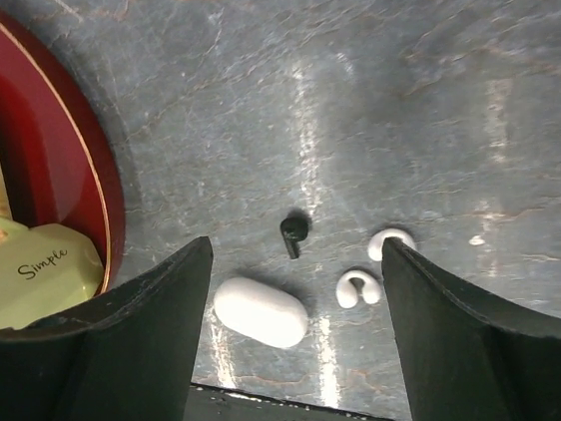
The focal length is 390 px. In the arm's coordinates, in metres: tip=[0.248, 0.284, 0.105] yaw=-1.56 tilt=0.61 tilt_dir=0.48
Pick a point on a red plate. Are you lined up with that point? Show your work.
Red plate: pixel (56, 158)
Going straight down, the gripper lands at: (344, 178)
Gap right in the image ≈ -0.213 m
Gap up in the image ≈ -0.001 m
Image right, in the arm's axes = (cos(yaw), sin(yaw)) = (cos(-1.56), sin(-1.56)) = (0.011, -1.000)
Image up, in the arm's axes = (-sin(yaw), cos(yaw)) = (1.000, 0.011)
Move = gap right · image right + gap up · image up = -0.213 · (0.011, -1.000) + (-0.001) · (1.000, 0.011) = (-0.003, 0.213) m
Goal = tip + move = (0.248, 0.284) + (-0.003, 0.213) = (0.245, 0.497) m
Length of the move = √((-0.003)² + 0.213²) = 0.213 m
Lined up (within 0.02 m)? 0.213 ≥ 0.02, so no
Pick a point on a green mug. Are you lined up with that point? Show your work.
Green mug: pixel (45, 269)
Going straight down, the gripper lands at: (344, 178)
Gap right in the image ≈ -0.183 m
Gap up in the image ≈ -0.061 m
Image right, in the arm's axes = (cos(yaw), sin(yaw)) = (cos(-1.56), sin(-1.56)) = (0.011, -1.000)
Image up, in the arm's axes = (-sin(yaw), cos(yaw)) = (1.000, 0.011)
Move = gap right · image right + gap up · image up = -0.183 · (0.011, -1.000) + (-0.061) · (1.000, 0.011) = (-0.063, 0.182) m
Goal = tip + move = (0.248, 0.284) + (-0.063, 0.182) = (0.185, 0.466) m
Length of the move = √((-0.063)² + 0.182²) = 0.193 m
Lined up (within 0.02 m)? 0.193 ≥ 0.02, so no
